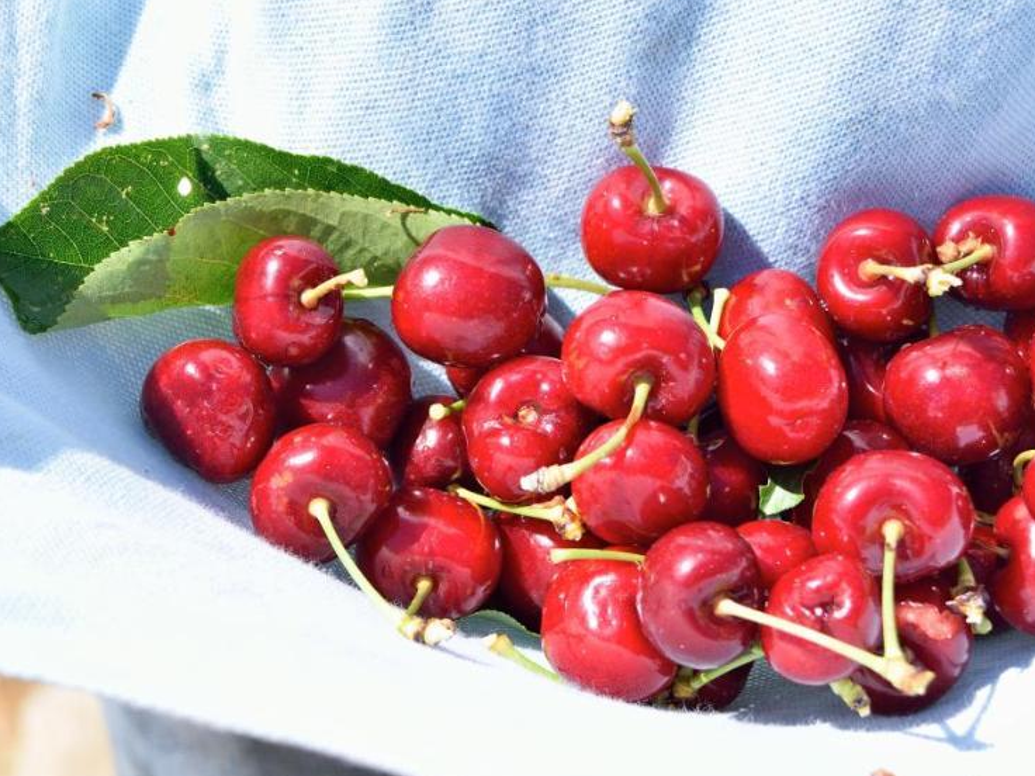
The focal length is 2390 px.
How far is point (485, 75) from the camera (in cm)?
40.8
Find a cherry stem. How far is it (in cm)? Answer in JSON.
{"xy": [598, 453], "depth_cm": 36.5}
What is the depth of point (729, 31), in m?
0.400
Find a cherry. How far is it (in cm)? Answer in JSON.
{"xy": [650, 221], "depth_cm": 39.1}
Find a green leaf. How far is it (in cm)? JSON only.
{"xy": [148, 212], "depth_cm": 40.2}
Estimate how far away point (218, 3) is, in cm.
41.4
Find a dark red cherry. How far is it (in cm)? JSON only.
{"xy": [959, 394], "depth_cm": 37.5}
